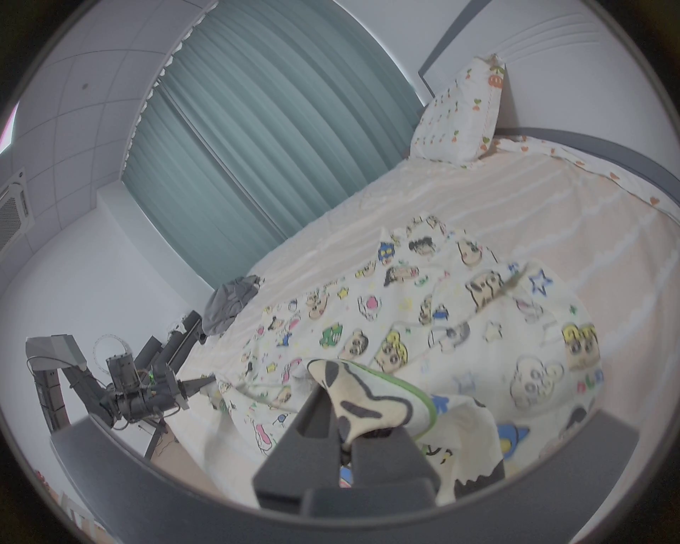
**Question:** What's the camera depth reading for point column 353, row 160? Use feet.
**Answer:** I'd estimate 4.4 ft.

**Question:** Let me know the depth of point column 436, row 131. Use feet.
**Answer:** The depth is 1.9 ft.

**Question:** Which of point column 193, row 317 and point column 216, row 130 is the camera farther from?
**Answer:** My answer is point column 193, row 317.

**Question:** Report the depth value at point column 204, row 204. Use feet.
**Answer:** I'd say 5.4 ft.

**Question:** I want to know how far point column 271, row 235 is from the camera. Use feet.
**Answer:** Its depth is about 6.0 ft.

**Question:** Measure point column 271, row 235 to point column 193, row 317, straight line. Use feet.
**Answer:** Best guess: 5.6 ft.

